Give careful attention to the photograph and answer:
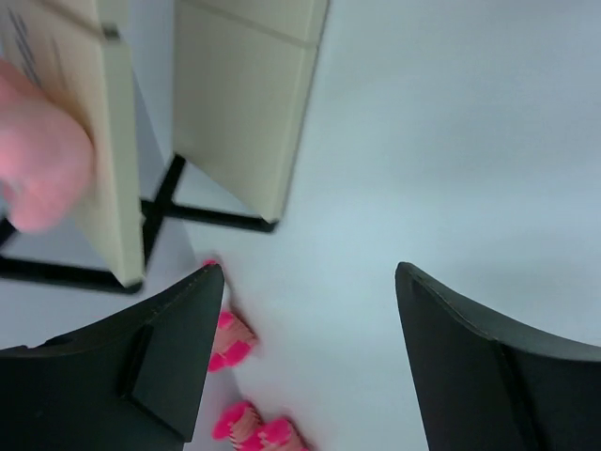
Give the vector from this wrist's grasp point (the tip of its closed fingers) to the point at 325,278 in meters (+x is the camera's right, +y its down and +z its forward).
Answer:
(0.026, 0.053, 0.354)

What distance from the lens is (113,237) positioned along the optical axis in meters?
0.334

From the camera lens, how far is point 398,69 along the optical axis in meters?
0.345

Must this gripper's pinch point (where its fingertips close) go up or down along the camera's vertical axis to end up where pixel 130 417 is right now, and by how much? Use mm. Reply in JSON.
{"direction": "down", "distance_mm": 21}

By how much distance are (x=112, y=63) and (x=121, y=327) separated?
23.4cm

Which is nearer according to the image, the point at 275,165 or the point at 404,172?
the point at 404,172

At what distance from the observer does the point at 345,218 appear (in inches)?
17.61

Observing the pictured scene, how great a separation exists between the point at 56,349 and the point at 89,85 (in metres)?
0.260

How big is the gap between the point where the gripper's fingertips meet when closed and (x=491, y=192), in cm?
24.8

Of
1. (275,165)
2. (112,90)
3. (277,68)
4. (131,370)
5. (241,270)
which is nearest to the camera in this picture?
(131,370)

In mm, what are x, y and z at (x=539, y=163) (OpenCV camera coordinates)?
(191, -51, 296)

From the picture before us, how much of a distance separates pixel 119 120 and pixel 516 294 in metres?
0.375

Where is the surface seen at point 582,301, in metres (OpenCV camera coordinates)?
(0.236, 0.064, 0.308)

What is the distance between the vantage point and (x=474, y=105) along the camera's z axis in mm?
314

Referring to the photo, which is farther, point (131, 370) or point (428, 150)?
point (428, 150)

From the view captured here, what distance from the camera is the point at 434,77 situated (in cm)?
32.7

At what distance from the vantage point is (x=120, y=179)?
303 mm

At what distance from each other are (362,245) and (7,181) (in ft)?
1.126

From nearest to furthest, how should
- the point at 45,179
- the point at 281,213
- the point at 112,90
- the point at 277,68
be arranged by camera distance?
1. the point at 112,90
2. the point at 45,179
3. the point at 277,68
4. the point at 281,213

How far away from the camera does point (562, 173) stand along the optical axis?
0.288 metres

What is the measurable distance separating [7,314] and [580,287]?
728mm

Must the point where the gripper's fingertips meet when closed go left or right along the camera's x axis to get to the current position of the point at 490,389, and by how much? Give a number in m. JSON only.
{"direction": "right", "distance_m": 0.035}

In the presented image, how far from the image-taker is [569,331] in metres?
0.323

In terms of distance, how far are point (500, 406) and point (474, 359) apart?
12 millimetres

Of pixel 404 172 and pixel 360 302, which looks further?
pixel 360 302

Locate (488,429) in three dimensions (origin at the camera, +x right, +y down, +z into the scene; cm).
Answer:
(3.7, 4.1, 7.4)

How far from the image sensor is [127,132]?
0.286m
